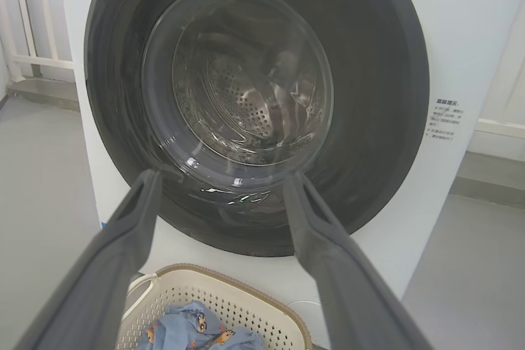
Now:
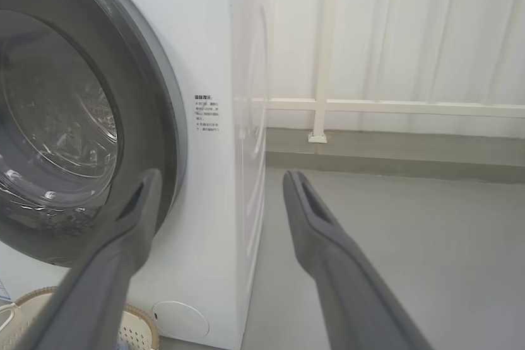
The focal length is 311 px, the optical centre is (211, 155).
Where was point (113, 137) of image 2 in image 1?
[302, 128]
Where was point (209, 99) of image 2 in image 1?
[454, 105]
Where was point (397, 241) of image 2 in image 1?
[520, 278]
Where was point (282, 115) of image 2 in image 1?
hidden
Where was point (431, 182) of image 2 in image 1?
out of view
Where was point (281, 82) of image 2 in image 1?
hidden
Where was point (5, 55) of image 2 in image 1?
[210, 31]
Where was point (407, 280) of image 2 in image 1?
out of view
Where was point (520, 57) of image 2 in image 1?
out of view
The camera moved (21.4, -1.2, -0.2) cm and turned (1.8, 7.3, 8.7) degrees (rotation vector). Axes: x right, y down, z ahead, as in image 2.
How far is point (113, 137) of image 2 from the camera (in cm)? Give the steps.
Match in image 1: (302, 128)
Lens distortion: small
Without the rotation = (302, 128) rotated by (-1.8, -7.3, -8.7) degrees = (256, 128)
Shift in x = 256 - 113 = 143 px
Pixels from centre = 256 - 211 = 45 px
Depth = (focal length * move right - pixels from centre * move ahead) / shift = (311 * 21.4 - 45 * (-0.2)) / 143 = (6655.4 - (-9)) / 143 = 6664.4 / 143 = 46.6 cm
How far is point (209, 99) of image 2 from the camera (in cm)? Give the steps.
Match in image 1: (454, 105)
Lens distortion: too large to triangulate
Depth by eye: about 36.9 cm
